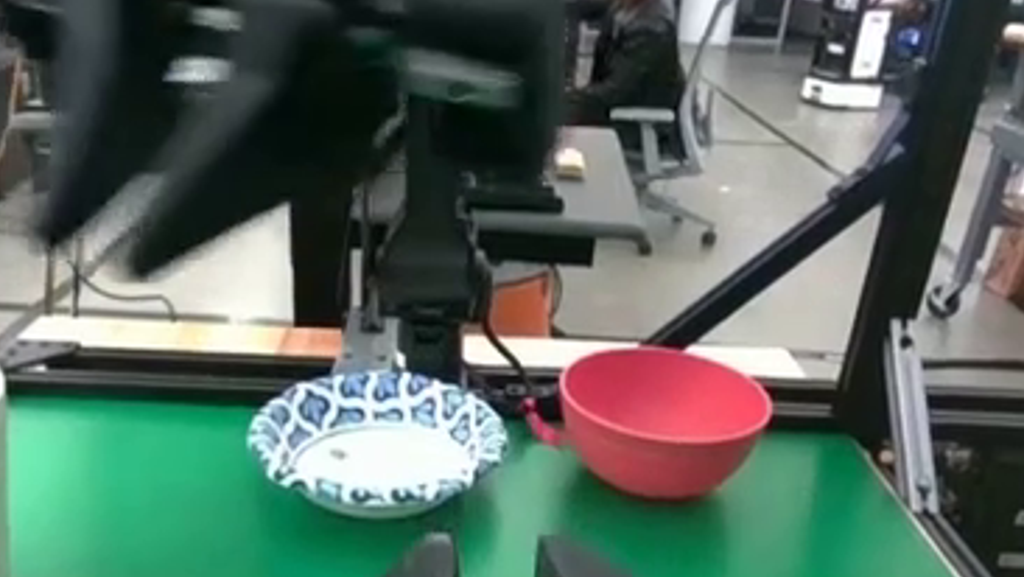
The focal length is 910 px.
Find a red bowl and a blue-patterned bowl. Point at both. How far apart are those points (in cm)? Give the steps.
Red bowl: at (678, 401), depth ≈ 72.9 cm
Blue-patterned bowl: at (381, 443), depth ≈ 71.5 cm
Gap across the image ≈ 24.0 cm
Depth gap = 72.9 - 71.5 = 1.4 cm
Distance = sqrt(gap across the image^2 + depth gap^2) = sqrt(24.0^2 + 1.4^2) = 24.0 cm
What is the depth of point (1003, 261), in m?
3.560
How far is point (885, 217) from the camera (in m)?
0.704
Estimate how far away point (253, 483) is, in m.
0.679
